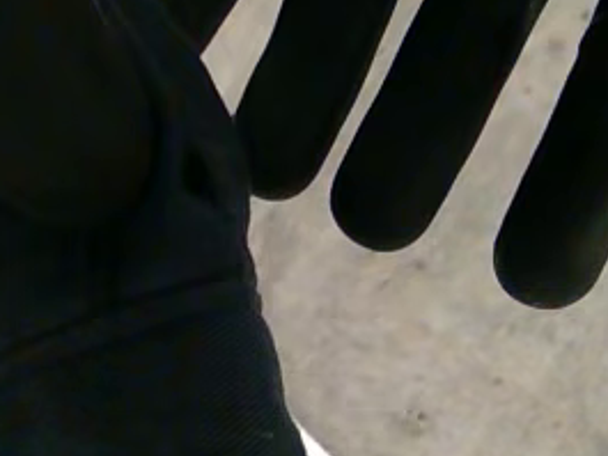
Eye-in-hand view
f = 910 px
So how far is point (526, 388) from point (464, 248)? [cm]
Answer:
approximately 11.3 cm
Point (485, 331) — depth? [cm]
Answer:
approximately 68.1 cm
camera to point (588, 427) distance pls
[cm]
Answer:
approximately 65.3 cm
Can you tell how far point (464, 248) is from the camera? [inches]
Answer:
approximately 27.0 in
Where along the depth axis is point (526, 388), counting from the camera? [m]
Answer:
approximately 0.670 m
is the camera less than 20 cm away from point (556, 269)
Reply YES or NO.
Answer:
YES
